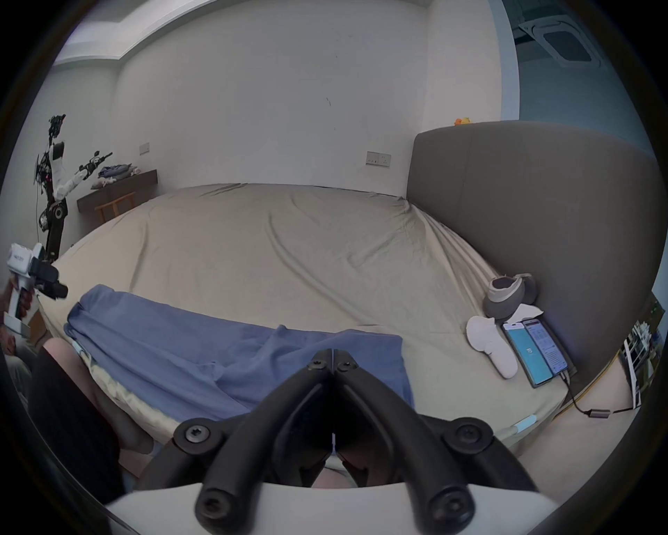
Which has more distance from the camera: point (x=209, y=255) or point (x=459, y=121)? point (x=459, y=121)
Which has more distance from the camera: point (x=282, y=177) or point (x=236, y=357)? point (x=282, y=177)
Which has more distance from the camera: point (x=226, y=172) or point (x=347, y=115)? point (x=226, y=172)
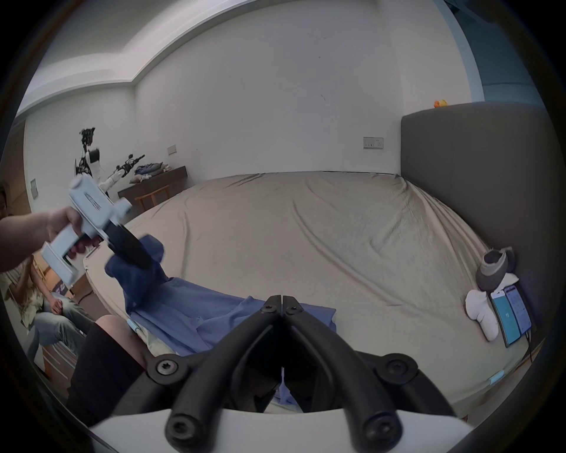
Which has more distance from the camera: point (x=418, y=238) or point (x=259, y=141)? point (x=259, y=141)
Which has more distance from the camera: point (x=255, y=166) or point (x=301, y=324)? point (x=255, y=166)
Which has more distance from the camera: point (x=258, y=184) or point (x=239, y=205)? point (x=258, y=184)
